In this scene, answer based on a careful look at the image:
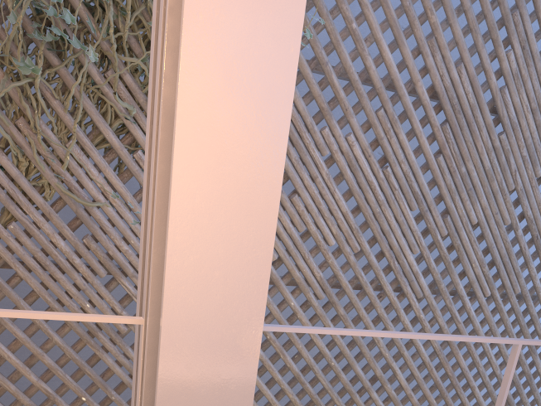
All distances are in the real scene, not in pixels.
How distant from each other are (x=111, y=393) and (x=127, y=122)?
925 millimetres

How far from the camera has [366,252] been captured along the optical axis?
9.90 feet

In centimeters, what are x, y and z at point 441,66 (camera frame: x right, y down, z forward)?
(67, -49, 308)

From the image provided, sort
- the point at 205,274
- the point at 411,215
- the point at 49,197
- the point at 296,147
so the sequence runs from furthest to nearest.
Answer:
the point at 411,215 → the point at 296,147 → the point at 49,197 → the point at 205,274

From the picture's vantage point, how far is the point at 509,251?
341 centimetres

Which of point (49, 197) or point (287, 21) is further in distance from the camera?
point (49, 197)

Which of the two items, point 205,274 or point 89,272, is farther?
point 89,272

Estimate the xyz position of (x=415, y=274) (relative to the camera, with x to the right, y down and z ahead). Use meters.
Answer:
(0.65, 0.30, 3.16)

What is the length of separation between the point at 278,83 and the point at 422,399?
8.94ft

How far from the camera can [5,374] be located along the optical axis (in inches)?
147

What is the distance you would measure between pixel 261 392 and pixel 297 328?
189 centimetres

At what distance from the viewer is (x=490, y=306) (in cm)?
489

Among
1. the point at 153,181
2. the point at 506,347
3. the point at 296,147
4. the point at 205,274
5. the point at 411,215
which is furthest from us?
the point at 506,347

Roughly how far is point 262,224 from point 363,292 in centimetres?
220

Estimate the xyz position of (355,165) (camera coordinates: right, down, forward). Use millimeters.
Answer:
(334, -131, 2937)

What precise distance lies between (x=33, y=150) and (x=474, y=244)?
1.94 m

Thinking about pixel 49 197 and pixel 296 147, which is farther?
pixel 296 147

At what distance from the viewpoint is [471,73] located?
3.15m

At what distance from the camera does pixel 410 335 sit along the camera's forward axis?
1205mm

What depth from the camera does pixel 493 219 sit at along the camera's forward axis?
3.32 metres

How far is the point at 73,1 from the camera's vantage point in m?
2.41

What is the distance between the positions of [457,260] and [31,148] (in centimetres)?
193

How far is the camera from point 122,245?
2519mm
